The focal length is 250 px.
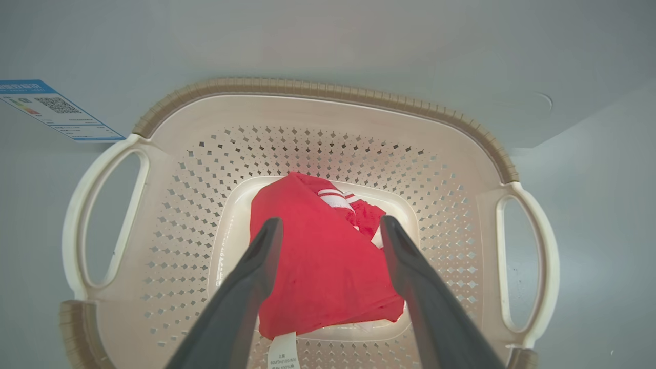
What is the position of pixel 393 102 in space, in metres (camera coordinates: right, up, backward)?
(0.049, 0.057, -0.184)

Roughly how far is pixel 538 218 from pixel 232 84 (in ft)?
0.71

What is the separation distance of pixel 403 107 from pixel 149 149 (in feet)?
0.60

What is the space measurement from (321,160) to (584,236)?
0.35 m

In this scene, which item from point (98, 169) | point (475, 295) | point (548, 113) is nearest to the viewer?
point (98, 169)

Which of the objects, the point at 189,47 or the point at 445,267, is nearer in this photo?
the point at 189,47

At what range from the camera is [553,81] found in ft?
0.63

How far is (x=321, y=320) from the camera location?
179 millimetres

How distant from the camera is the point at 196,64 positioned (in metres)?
0.16

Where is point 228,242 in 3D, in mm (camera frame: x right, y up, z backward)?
(-108, -68, -268)

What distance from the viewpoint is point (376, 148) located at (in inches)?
9.10

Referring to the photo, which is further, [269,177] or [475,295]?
[269,177]

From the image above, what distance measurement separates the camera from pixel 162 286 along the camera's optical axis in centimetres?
18.8

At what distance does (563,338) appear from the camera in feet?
0.85

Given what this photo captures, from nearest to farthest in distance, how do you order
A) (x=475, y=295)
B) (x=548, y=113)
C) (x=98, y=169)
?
(x=98, y=169) → (x=475, y=295) → (x=548, y=113)

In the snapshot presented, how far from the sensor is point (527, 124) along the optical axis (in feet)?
0.87

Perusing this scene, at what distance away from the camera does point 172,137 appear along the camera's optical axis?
0.18m

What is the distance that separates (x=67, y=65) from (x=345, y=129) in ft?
0.67

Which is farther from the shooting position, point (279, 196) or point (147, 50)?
point (279, 196)

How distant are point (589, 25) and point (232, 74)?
23.0 cm

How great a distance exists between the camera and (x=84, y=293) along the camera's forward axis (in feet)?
0.42

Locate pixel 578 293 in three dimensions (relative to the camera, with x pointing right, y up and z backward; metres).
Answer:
(0.296, -0.135, -0.278)

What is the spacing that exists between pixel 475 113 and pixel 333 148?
0.468 feet
